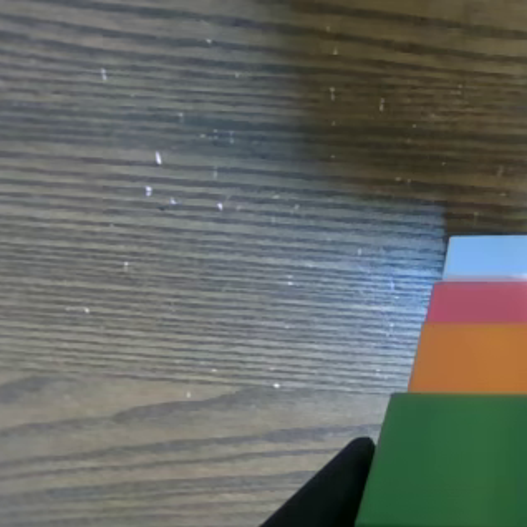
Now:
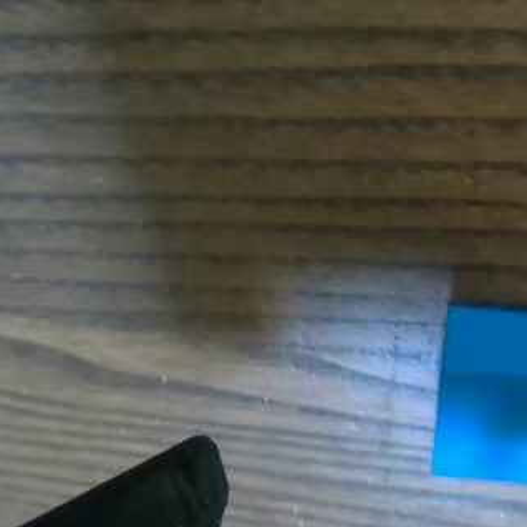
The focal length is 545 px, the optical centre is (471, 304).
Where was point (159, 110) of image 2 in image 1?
out of view
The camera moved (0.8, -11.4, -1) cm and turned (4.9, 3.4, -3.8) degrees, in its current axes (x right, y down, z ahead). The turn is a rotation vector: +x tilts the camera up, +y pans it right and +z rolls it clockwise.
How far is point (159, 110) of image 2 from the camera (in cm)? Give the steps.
Match in image 1: out of view, so can't triangulate
Estimated depth: about 10.8 cm
